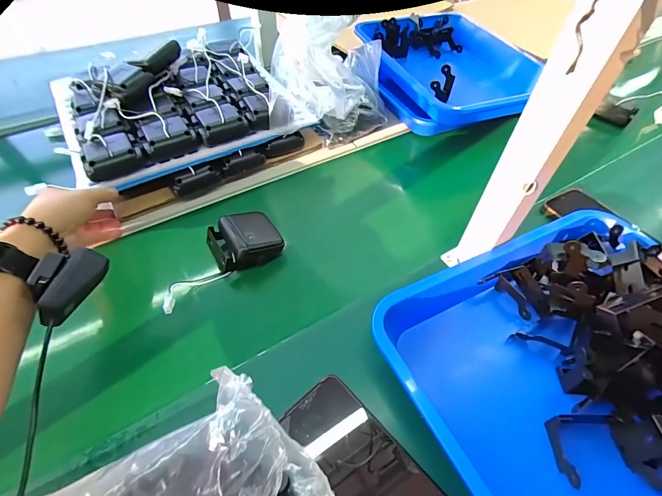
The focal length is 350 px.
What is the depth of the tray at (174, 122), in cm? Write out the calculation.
Opposite edges: (70, 159), (296, 129)
Real size ≈ 35.5 cm
Size in the image = sqrt((296 - 70)^2 + (159 - 129)^2) = 228 px
Distance from the camera = focal length * real size / size in the image = 350 * 35.5 / 228 = 54.5 cm
